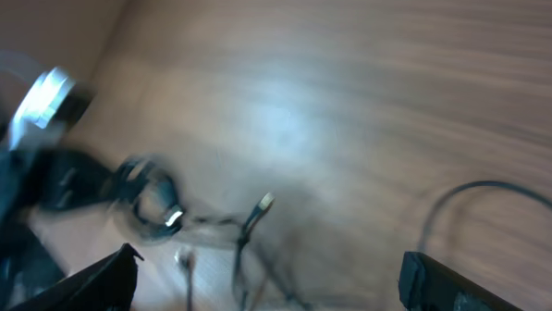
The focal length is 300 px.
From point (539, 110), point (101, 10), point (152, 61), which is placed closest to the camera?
point (539, 110)

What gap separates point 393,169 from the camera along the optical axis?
1.267 ft

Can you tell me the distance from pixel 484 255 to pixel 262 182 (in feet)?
0.97

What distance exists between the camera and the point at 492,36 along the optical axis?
0.37m

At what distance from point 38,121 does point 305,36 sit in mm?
392

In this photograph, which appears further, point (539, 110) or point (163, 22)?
point (163, 22)

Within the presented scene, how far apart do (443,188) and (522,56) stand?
0.18 metres

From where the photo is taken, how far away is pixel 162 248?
0.55 meters

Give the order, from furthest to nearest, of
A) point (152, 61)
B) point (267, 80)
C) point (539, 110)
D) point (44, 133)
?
point (152, 61), point (267, 80), point (539, 110), point (44, 133)

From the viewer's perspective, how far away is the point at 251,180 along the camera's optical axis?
19.15 inches

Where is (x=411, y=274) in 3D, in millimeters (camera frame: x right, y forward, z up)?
(42, 92, -37)

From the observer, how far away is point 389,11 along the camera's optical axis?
17.24 inches

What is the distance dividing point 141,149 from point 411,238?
1.778 feet

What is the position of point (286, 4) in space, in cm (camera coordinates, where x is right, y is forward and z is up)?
(1.8, 53.8, 27.2)

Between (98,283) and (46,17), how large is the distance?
2.946 ft

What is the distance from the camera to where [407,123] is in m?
0.39

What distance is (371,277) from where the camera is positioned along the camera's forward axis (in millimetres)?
369

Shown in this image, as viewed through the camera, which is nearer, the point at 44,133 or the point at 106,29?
the point at 44,133

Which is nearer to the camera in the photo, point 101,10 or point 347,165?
point 347,165

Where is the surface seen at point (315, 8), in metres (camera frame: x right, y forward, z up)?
(0.067, 0.504, 0.247)

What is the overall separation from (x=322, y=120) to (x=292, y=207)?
136 millimetres

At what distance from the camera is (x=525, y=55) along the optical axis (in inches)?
13.57

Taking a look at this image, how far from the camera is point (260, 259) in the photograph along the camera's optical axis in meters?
0.45
